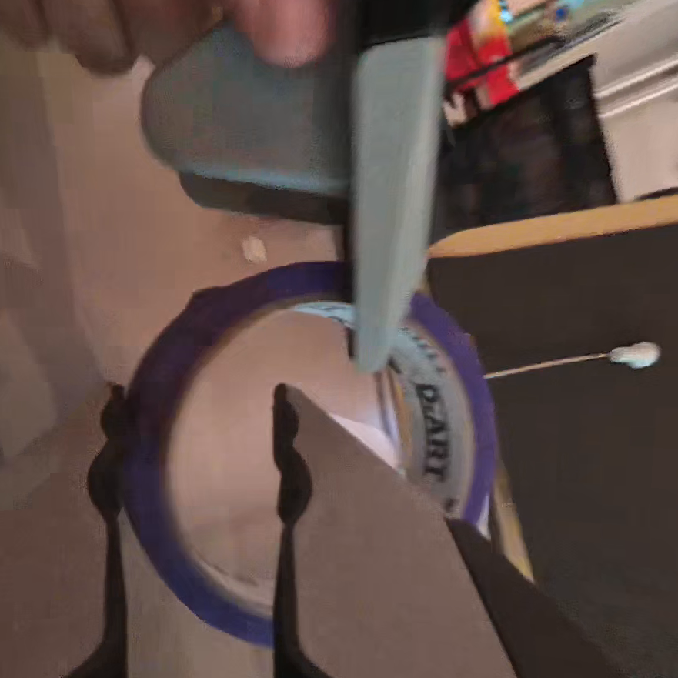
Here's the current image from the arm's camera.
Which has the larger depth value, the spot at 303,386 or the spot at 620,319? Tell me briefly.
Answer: The spot at 303,386, by depth.
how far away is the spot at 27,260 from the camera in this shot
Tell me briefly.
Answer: I'd say 19 cm.
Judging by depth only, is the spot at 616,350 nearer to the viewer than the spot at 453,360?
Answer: No.
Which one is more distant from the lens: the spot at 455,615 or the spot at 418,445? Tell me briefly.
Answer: The spot at 418,445 lies farther out.
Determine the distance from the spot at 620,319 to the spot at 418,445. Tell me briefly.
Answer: I get 17 cm.
